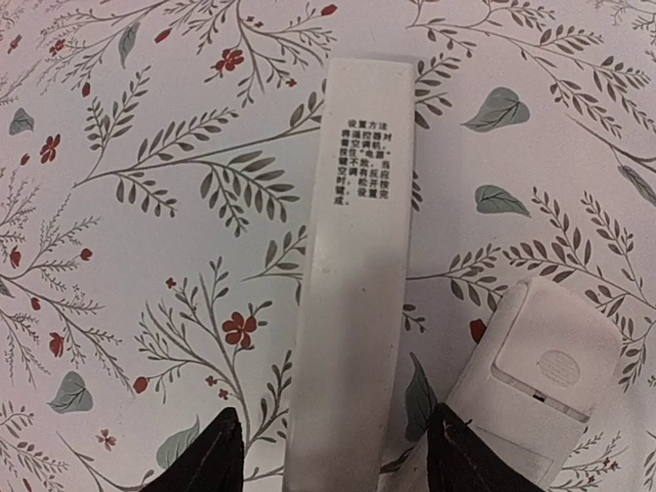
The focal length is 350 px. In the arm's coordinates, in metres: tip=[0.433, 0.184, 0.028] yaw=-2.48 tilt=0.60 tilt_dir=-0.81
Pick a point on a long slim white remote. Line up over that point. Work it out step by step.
Long slim white remote: at (354, 247)
Going straight down, the gripper lands at: (334, 423)
Error right in the image ~ 0.007 m
Error up in the image ~ 0.051 m
Image right, in the arm's axes = (cos(yaw), sin(yaw)) = (cos(-2.48), sin(-2.48)) = (-0.789, -0.614)
Image up, in the arm's axes = (-sin(yaw), cos(yaw)) = (0.614, -0.789)
Move = error right * image right + error up * image up = 0.007 * (-0.789, -0.614) + 0.051 * (0.614, -0.789) = (0.026, -0.045) m
Target = tip + move = (0.433, 0.184) + (0.026, -0.045) = (0.459, 0.139) m
Distance to move = sqrt(0.026**2 + (-0.045)**2) = 0.052 m
Lined up already (within 0.02 m)? 0.052 >= 0.02, so no
